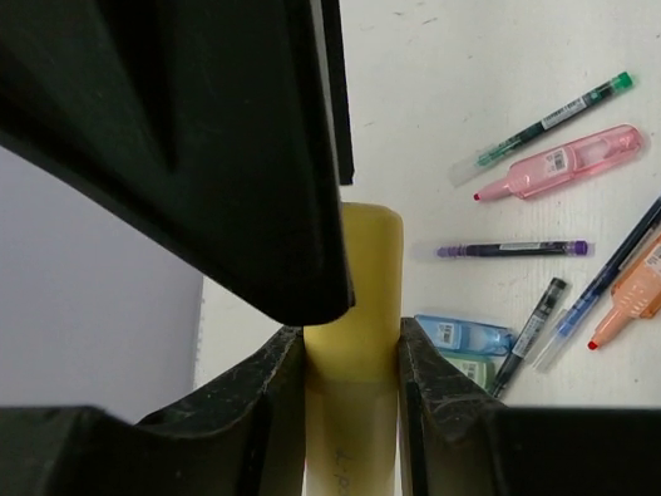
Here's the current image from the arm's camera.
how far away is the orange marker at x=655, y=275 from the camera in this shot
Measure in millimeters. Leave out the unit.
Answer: 277
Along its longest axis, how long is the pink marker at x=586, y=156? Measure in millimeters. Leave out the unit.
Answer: 115
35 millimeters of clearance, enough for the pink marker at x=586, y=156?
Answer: yes
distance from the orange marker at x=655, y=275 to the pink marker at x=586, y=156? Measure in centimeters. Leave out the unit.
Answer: 8.9
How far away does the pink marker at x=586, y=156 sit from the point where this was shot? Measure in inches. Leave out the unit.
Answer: 12.4
